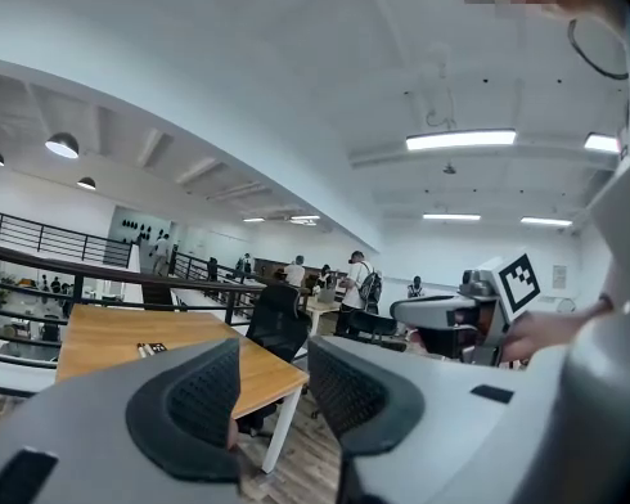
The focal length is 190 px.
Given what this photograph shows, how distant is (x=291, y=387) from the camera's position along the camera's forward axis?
2.494ft

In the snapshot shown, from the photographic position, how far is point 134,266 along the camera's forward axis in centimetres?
398.5

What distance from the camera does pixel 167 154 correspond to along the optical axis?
3.890 meters

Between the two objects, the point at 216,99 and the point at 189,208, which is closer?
the point at 216,99

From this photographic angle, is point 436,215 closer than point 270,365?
No

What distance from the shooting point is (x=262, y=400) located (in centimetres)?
61.6

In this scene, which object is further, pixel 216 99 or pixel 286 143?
pixel 286 143

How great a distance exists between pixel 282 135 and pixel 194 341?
2334 mm

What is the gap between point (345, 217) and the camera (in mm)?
3697

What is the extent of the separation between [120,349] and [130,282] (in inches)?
26.49

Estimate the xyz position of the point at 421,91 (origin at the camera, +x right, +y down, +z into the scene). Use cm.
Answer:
(154.0, -211.3, 208.4)

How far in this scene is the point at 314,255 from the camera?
21.329 ft

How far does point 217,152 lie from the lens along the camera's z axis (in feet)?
4.863

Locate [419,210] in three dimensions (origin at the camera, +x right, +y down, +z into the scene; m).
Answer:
(3.124, -1.200, 5.518)

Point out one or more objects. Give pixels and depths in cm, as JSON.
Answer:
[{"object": "table", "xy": [109, 340], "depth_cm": 51.9}]

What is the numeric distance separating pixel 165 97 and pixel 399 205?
18.634 feet

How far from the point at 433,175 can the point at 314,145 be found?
2.776 meters

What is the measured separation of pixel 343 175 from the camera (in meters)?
3.628
